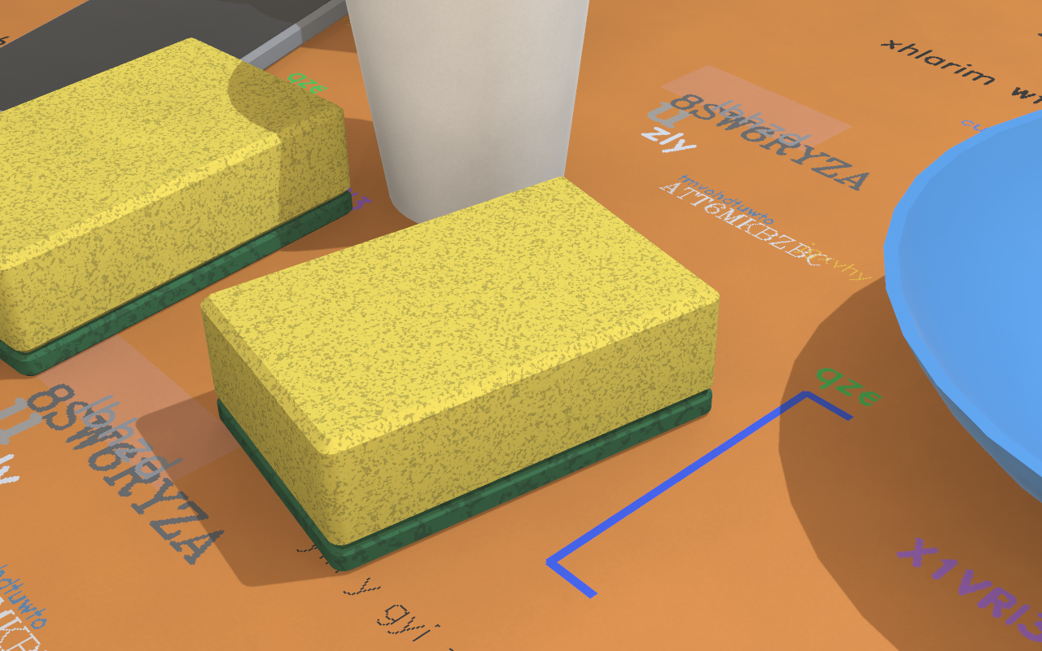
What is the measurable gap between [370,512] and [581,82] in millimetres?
215

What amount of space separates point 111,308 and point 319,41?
0.167 metres

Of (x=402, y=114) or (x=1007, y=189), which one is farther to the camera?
(x=402, y=114)

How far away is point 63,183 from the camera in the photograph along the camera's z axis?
35.5cm

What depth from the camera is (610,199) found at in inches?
16.05

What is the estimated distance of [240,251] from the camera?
0.379m

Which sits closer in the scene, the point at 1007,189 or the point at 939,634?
the point at 939,634

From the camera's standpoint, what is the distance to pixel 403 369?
0.960 ft

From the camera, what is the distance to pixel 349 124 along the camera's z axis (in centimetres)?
44.5

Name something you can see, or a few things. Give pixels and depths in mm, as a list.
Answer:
- sponge (457, 364): 293 mm

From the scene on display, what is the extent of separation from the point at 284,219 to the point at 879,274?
152 mm

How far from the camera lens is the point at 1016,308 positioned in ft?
1.116

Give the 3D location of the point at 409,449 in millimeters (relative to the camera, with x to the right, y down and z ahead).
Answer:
(-21, 24, 285)

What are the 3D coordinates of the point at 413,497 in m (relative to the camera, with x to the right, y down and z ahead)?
(-0.021, 0.034, 0.292)

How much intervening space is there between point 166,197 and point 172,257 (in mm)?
16

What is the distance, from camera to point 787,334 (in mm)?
356

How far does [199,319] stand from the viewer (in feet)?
1.197
